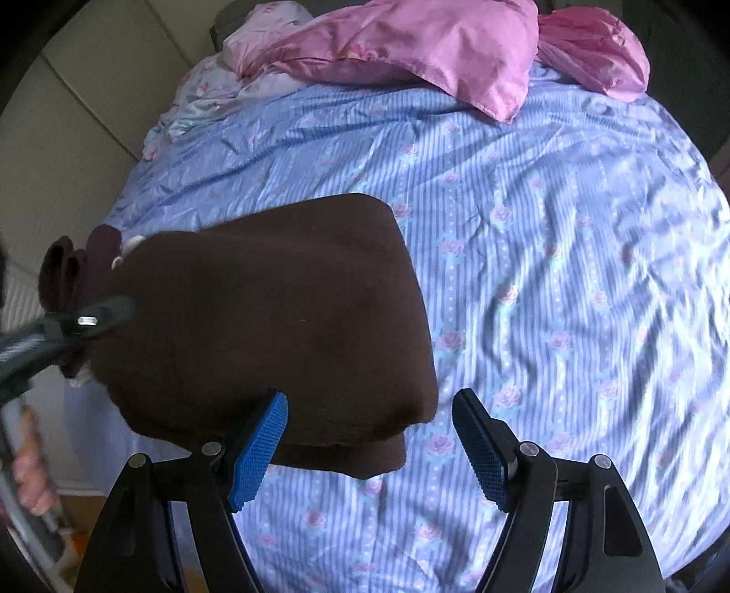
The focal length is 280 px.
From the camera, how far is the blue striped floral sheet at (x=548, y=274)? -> about 217 mm
